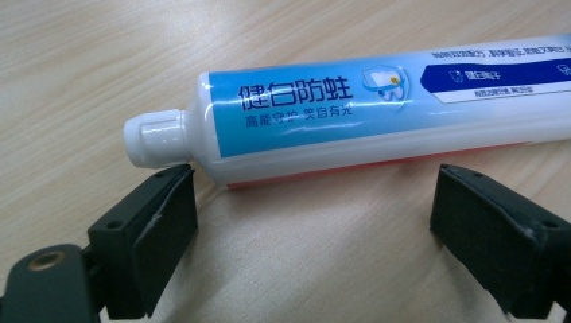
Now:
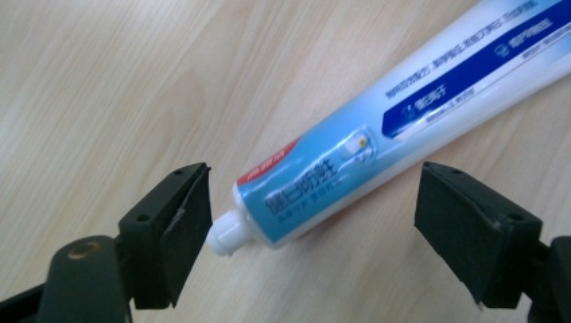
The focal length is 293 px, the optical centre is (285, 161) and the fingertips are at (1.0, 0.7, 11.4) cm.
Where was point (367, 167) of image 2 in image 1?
[391, 108]
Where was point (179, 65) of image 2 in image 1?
out of view
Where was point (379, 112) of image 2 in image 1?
[421, 64]
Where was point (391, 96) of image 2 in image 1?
[438, 56]
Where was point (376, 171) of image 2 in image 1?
[399, 124]
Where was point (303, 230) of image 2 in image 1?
[278, 161]
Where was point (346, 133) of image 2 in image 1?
[377, 65]
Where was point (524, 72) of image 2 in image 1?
out of view
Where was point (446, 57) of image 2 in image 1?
[504, 53]
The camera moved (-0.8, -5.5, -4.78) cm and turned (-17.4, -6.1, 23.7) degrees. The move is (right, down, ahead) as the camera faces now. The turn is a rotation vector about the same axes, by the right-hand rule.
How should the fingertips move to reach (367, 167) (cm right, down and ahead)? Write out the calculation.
In image 1: (391, 108)
Lens distortion: small
Corrected for the turn = (391, 108) rotated by (17.4, 6.1, -23.7) degrees = (388, -50)
Disparity in y = -50 - 167 = -217 px
Pixels from centre = -50 - 161 = -211 px
Depth = (focal length * move down - pixels from centre * move ahead) / disparity = (293 * (-5.5) - (-211) * (-4.78)) / (-217) = (-1611.5 - 1008.58) / (-217) = -2620.08 / (-217) = 12.1 cm
Right of the camera = (x - centre x) * depth / focal length = (367 - 285) * 12.1 / 293 = 3.4 cm
Down from the camera = (y - centre y) * depth / focal length = (167 - 161) * 12.1 / 293 = 0.2 cm
From the fingertips = (right, down, depth) - fingertips = (3.4, 0.2, 12.1) - (1.0, 0.7, 11.4) = (2.4, -0.5, 0.7) cm
Is that point where the fingertips would close? maybe
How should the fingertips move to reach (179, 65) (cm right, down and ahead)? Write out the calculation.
In image 1: out of view, so can't triangulate
Depth ~ 19.4 cm
Right of the camera = (x - centre x) * depth / focal length = (179 - 285) * 19.4 / 293 = -7.0 cm
Down from the camera = (y - centre y) * depth / focal length = (65 - 161) * 19.4 / 293 = -6.4 cm
From the fingertips = (right, down, depth) - fingertips = (-7.0, -6.4, 19.4) - (1.0, 0.7, 11.4) = (-8.0, -7.1, 8.0) cm
Is that point where the fingertips would close? no
